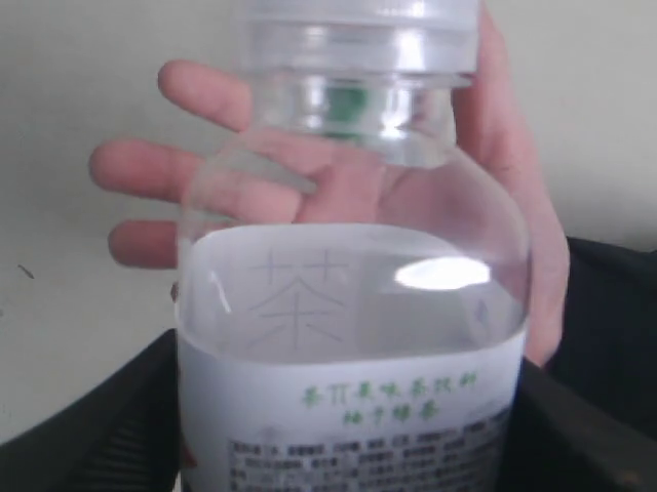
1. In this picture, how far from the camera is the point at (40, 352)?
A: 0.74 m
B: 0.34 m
B
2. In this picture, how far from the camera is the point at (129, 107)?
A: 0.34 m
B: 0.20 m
A
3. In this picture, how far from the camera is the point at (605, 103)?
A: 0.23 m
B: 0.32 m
B
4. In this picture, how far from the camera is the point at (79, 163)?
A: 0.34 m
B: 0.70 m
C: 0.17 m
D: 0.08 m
A
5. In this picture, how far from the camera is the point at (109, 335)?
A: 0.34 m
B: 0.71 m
A
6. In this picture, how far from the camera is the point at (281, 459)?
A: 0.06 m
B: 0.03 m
A
